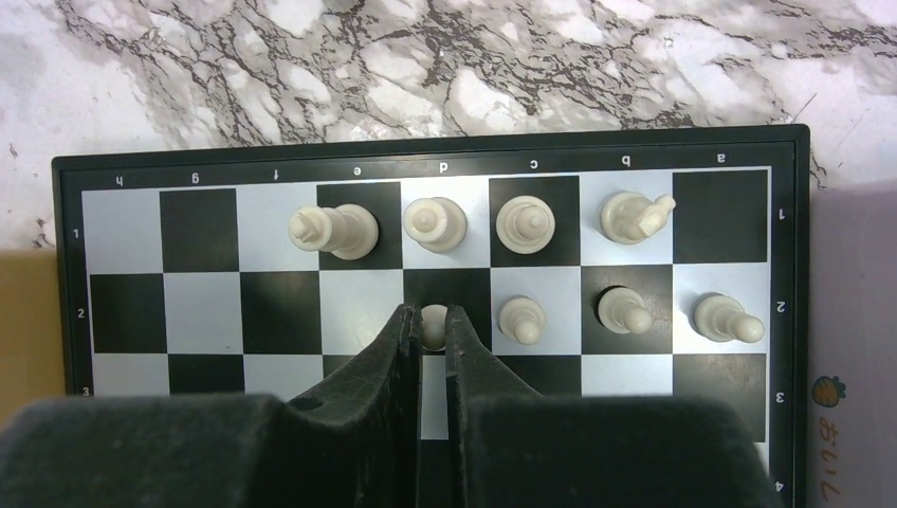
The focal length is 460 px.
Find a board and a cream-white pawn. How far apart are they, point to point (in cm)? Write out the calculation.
Board: pixel (206, 309), depth ≈ 17.5 cm
Cream-white pawn: pixel (724, 323), depth ≈ 14.9 cm
Offset in the image plane ≈ 18.3 cm
Depth offset = 17.5 - 14.9 = 2.6 cm
Distance = sqrt(offset in the image plane^2 + depth offset^2) = sqrt(18.3^2 + 2.6^2) = 18.5 cm
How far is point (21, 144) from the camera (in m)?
0.198
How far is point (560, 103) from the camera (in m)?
0.176
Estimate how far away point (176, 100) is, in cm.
19.1
